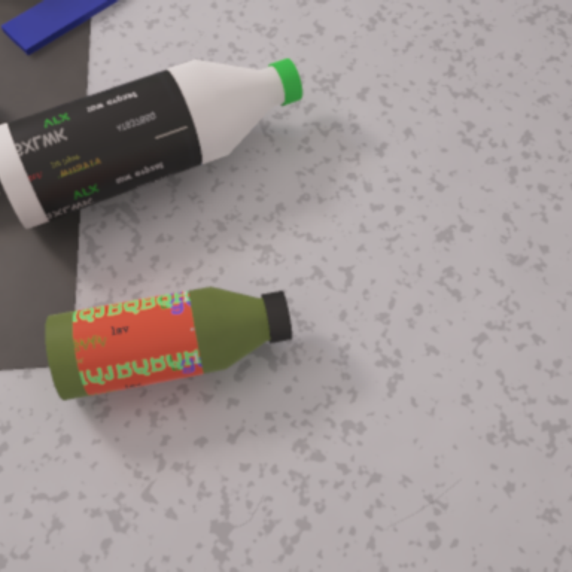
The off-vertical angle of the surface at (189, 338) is 59 deg.
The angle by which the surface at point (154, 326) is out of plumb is 83 deg.
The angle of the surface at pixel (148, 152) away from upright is 27 deg.
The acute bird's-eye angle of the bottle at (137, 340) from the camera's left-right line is 12 deg.
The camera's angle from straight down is 27 deg.
